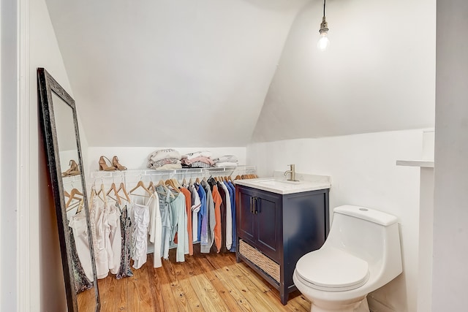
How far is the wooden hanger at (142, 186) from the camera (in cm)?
241.6
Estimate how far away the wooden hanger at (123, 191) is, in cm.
228.1
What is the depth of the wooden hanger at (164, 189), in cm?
244.9
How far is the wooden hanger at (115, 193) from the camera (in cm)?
223.6
